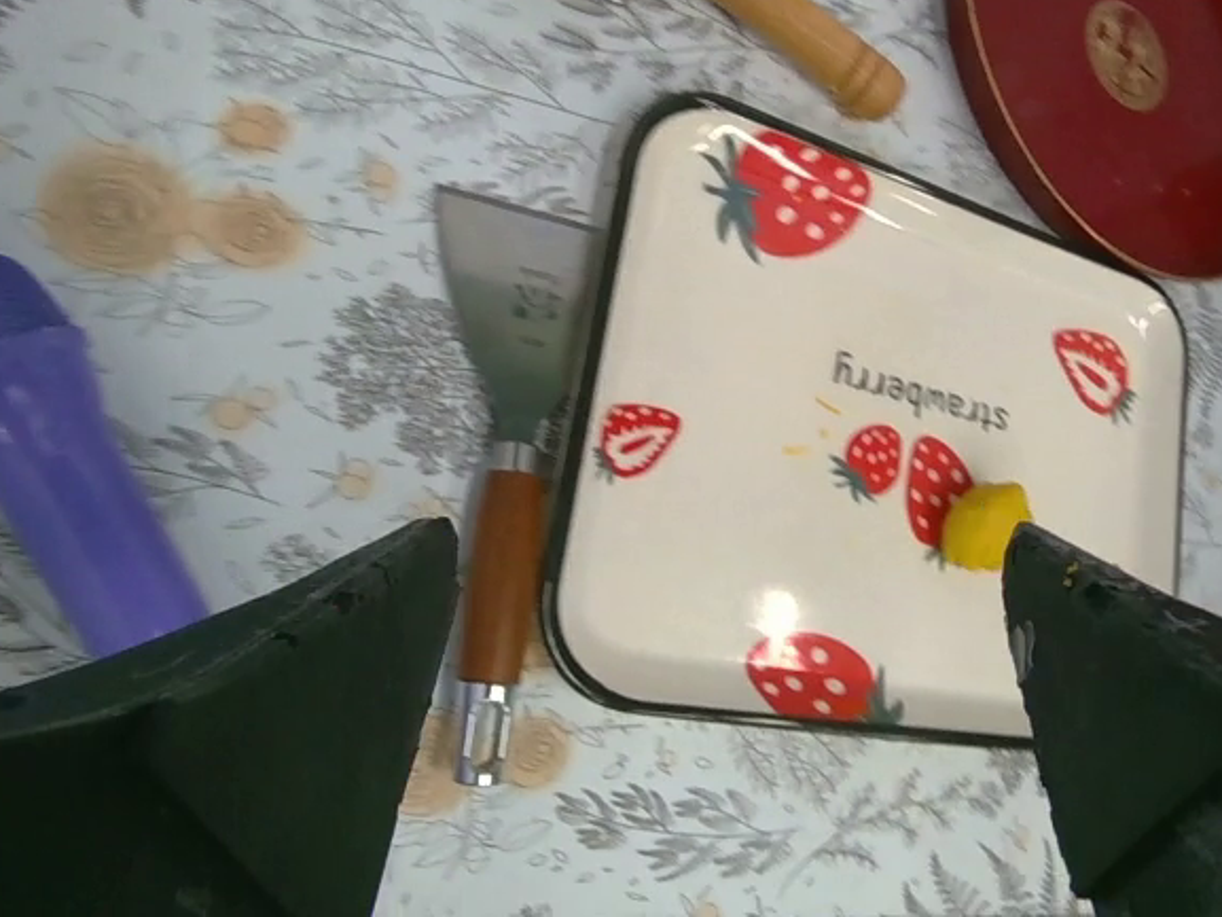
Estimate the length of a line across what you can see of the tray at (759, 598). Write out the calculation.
True size ~ 26.6 cm
Opposite edges: (828, 720), (934, 189)
Size in pixels = sqrt((934 - 828)**2 + (720 - 189)**2) = 541 px
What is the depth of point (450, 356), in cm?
35.2
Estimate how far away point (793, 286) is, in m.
0.426
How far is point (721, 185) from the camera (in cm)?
41.5
